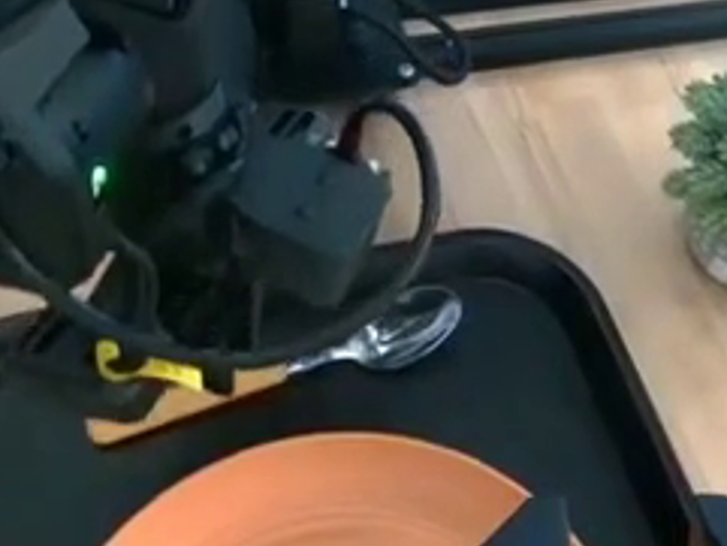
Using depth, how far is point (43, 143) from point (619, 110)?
Around 44.8 cm.
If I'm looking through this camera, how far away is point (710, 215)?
Around 50.2 cm.
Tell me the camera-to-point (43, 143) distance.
Around 29.0 cm.
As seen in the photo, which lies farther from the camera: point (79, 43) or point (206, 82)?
Point (206, 82).
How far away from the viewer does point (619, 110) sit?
Around 64.9 cm.
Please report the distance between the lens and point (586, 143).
Around 63.2 cm.
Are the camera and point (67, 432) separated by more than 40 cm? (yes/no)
Yes.
